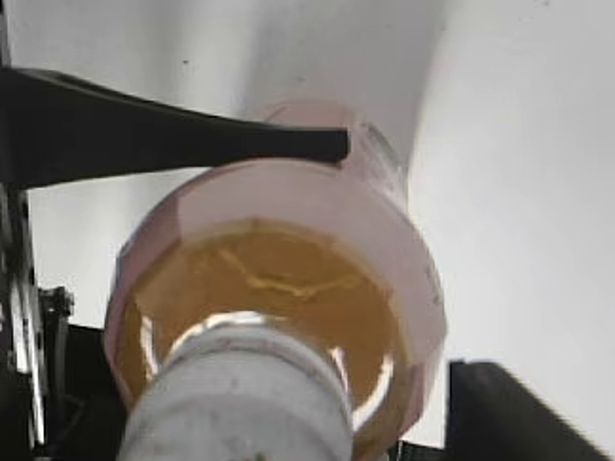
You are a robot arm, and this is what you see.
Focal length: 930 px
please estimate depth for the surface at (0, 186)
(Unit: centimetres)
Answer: 18.9 centimetres
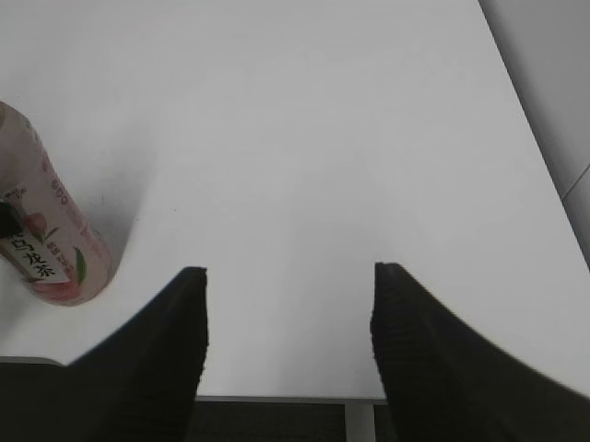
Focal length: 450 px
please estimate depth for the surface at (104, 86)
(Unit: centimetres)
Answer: 52.6 centimetres
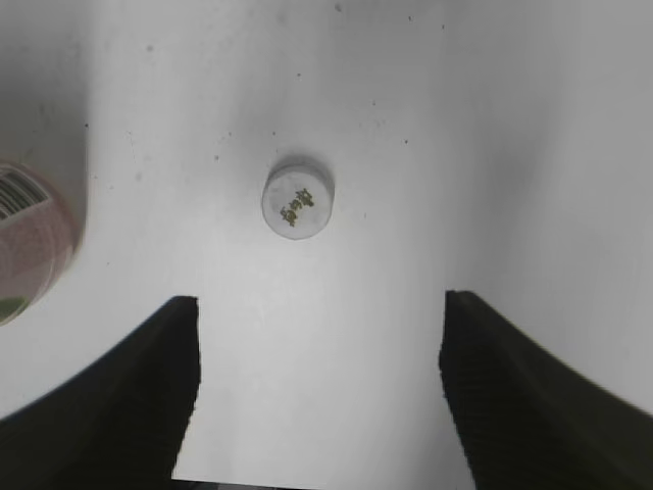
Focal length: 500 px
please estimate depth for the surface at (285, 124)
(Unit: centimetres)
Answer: 20.4 centimetres
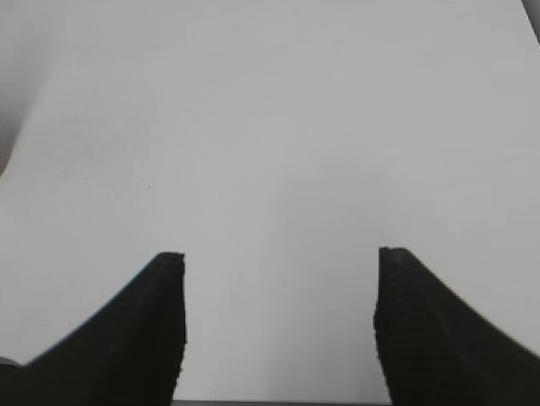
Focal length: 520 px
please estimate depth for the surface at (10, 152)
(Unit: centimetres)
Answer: 45.0 centimetres
